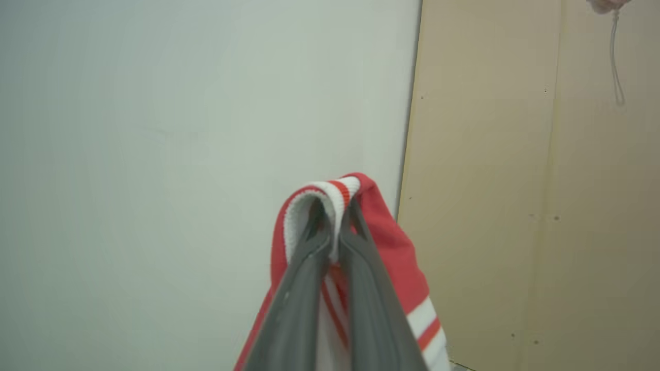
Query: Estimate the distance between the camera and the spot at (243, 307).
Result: Along the camera's viewing axis, the spot at (243, 307) is 54.4cm out.
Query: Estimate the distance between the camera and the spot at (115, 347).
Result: Along the camera's viewing axis, the spot at (115, 347) is 43.6cm out.
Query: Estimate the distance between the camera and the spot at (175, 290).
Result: Along the camera's viewing axis, the spot at (175, 290) is 48.4cm out.
